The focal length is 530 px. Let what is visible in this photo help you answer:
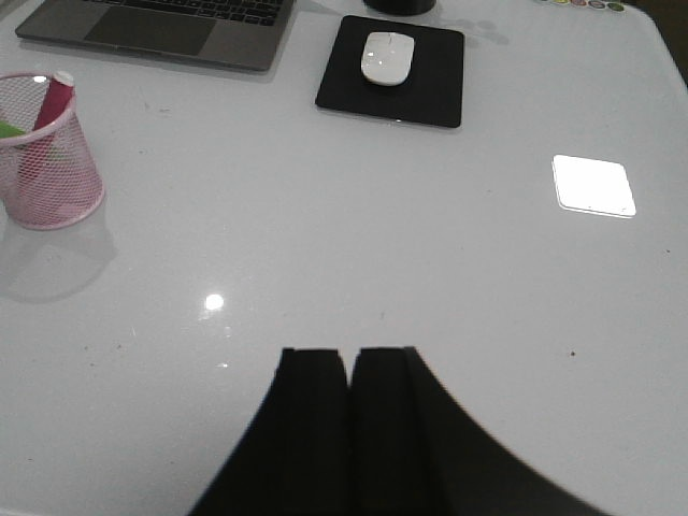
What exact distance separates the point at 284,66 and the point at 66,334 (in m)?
0.40

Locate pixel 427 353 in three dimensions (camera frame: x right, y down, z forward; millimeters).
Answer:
(67, 83, 408)

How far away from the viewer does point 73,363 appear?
38.4 cm

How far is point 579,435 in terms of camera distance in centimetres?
37.6

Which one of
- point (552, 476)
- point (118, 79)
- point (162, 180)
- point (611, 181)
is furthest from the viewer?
point (118, 79)

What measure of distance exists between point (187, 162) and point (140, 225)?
0.09 m

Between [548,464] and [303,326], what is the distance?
19.8 centimetres

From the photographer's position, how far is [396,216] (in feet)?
1.63

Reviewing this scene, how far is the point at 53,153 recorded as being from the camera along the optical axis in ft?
1.34

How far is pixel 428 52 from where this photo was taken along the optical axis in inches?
26.61

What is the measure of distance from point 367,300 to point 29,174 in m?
0.28

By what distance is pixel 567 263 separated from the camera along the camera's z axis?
1.557 ft

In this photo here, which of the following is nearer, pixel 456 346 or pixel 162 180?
pixel 456 346

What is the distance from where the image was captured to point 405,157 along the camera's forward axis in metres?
0.55

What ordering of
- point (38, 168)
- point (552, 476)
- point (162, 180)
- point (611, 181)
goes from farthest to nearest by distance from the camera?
point (611, 181), point (162, 180), point (38, 168), point (552, 476)

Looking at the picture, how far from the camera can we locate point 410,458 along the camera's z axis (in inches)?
3.27

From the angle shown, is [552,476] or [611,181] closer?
[552,476]

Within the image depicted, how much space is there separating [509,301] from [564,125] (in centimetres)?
26.7

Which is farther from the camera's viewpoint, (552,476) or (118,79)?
(118,79)

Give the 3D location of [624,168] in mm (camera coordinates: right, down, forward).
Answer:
(298, -81, 562)

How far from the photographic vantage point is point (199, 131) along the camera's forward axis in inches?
21.75

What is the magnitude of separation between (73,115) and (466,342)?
354mm

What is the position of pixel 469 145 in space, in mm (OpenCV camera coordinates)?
(138, -107, 569)
